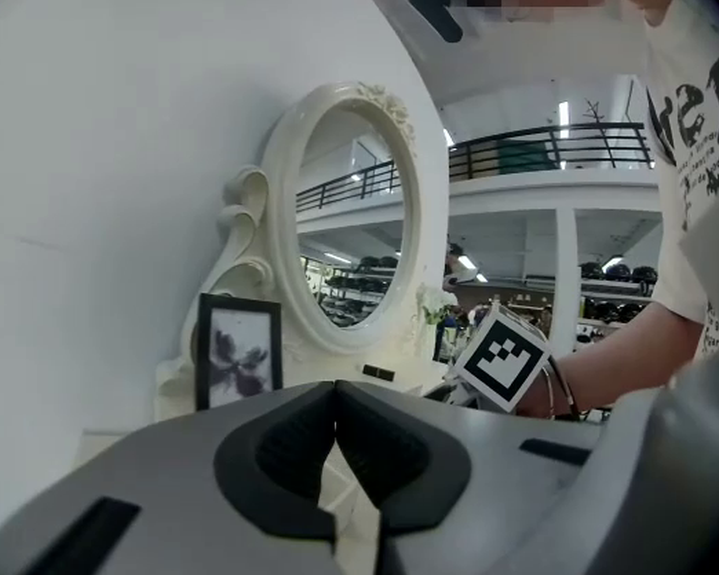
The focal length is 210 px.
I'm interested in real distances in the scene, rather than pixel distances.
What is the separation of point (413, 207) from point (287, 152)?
19.57 inches

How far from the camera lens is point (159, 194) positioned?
190 millimetres

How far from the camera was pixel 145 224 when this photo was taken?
0.604 ft

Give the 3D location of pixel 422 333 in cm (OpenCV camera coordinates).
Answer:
(23.4, 17.1, 75.9)

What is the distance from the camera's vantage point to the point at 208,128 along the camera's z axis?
0.714 ft

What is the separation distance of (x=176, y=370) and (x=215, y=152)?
12.64 inches

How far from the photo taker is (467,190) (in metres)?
2.77

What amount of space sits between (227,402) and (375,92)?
2.320 feet

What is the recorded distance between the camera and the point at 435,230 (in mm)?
843

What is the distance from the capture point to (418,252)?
66.6cm

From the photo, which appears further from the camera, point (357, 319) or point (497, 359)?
point (357, 319)

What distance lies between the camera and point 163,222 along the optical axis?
202 millimetres

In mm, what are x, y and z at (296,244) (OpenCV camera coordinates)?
(-97, -68, 309)

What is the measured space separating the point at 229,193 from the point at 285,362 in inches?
11.40

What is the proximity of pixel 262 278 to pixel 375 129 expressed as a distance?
54.9cm

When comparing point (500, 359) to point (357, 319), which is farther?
point (357, 319)

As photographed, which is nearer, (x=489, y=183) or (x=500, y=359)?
(x=500, y=359)

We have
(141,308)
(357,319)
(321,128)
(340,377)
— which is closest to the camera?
(141,308)

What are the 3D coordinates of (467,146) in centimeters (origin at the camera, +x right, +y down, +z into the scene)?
(192.5, -239.9, 301.0)

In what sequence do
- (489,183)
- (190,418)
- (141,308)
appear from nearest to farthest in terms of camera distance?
(190,418)
(141,308)
(489,183)

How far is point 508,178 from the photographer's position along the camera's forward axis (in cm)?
237.7

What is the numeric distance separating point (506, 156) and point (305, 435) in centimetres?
407.7

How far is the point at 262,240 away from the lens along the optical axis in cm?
27.3
